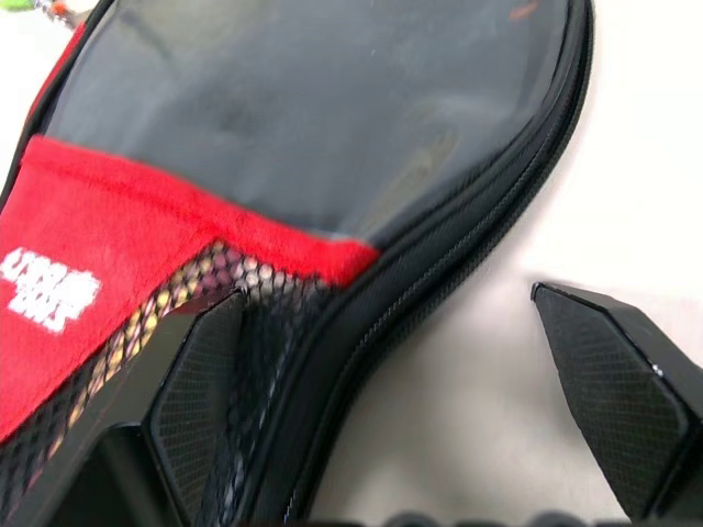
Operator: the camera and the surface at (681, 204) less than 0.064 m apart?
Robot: no
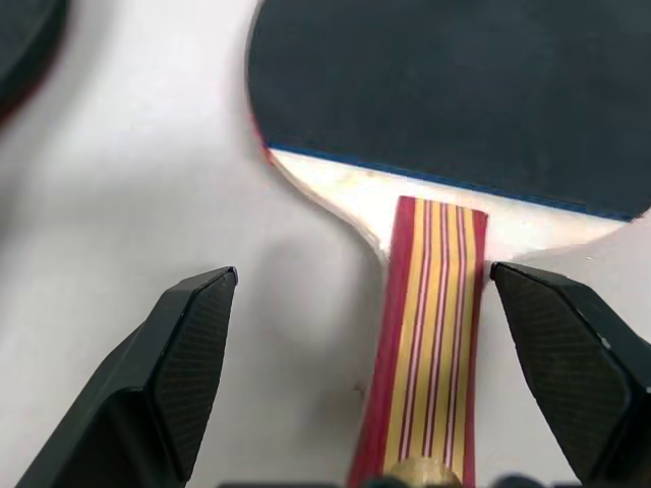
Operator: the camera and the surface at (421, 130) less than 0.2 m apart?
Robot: yes
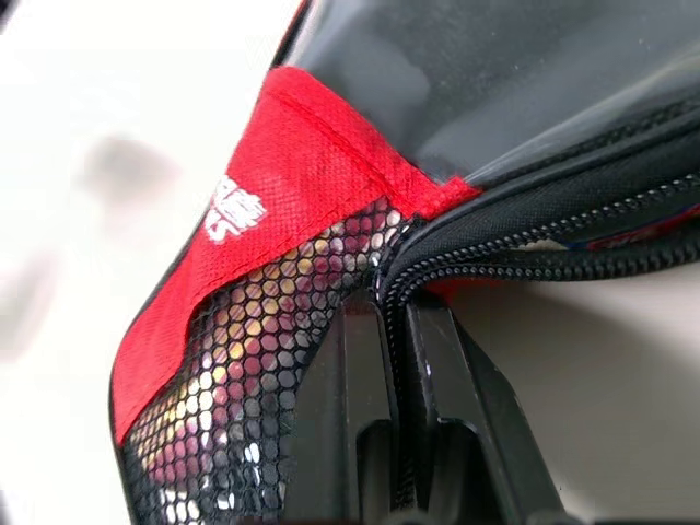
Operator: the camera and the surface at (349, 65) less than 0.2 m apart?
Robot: yes
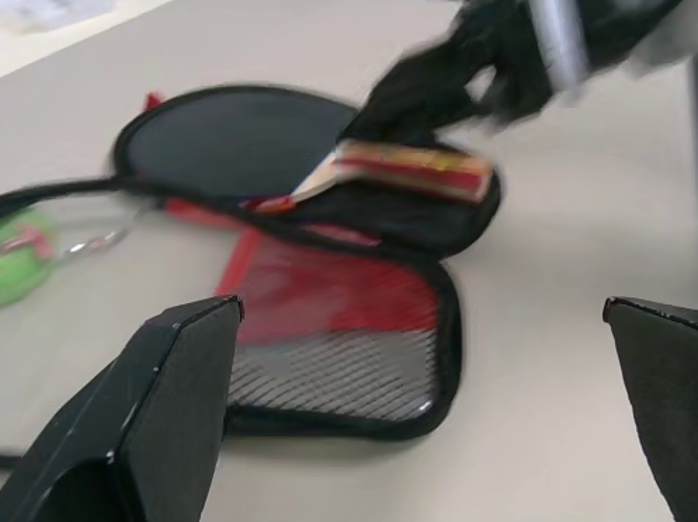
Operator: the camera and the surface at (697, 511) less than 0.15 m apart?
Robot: yes
